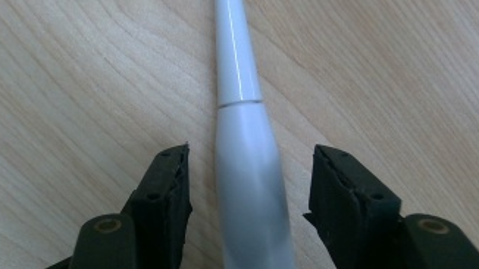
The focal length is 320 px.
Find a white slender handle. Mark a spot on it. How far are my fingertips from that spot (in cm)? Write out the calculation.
Where the fingertips would meet: pixel (249, 174), depth: about 11.2 cm
White slender handle: pixel (247, 187), depth: about 9.3 cm
Forward = object depth - fingertip depth = 9.3 - 11.2 = -1.9 cm
Right of the fingertips: about -0.2 cm
Down from the fingertips: about 0.2 cm
Straight-line distance = sqrt(forward^2 + right^2 + down^2) = sqrt((-1.9)^2 + (-0.2)^2 + 0.2^2) = 1.9 cm
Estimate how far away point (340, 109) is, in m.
0.131
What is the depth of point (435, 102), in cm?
13.7
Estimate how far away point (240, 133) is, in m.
0.094
